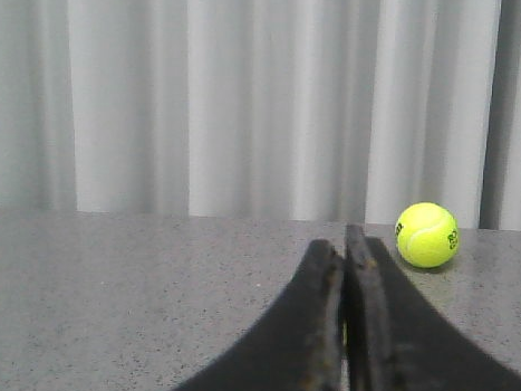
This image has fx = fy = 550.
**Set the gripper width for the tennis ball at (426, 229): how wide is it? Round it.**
6 centimetres

